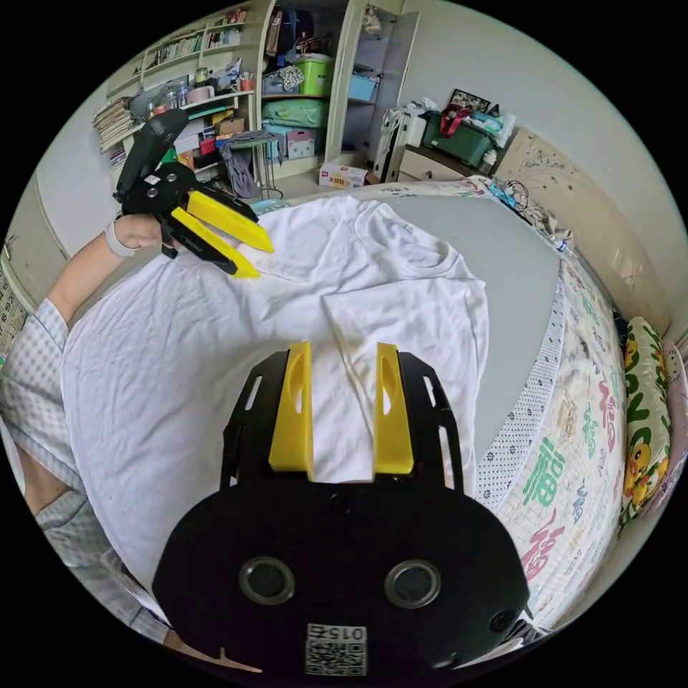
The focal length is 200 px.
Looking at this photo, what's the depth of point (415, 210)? 49.9 cm
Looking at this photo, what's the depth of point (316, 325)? 27.6 cm
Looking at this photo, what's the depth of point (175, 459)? 17.4 cm
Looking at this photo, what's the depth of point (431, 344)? 28.3 cm
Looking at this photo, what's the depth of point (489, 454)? 21.7 cm
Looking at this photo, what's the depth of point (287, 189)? 185.0 cm
